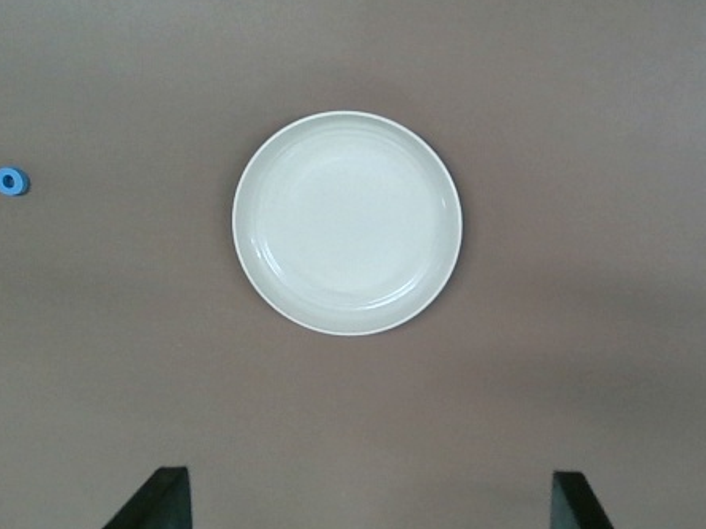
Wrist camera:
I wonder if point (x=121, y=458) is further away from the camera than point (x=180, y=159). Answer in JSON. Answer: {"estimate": true}
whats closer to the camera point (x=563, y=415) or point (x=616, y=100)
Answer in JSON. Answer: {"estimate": "point (x=616, y=100)"}
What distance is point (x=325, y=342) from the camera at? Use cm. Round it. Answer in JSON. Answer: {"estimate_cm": 59}
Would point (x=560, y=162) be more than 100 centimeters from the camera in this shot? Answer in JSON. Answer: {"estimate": false}
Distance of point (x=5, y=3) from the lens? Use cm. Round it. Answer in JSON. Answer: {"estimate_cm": 54}
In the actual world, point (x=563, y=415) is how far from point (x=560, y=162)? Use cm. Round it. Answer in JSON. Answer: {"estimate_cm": 25}
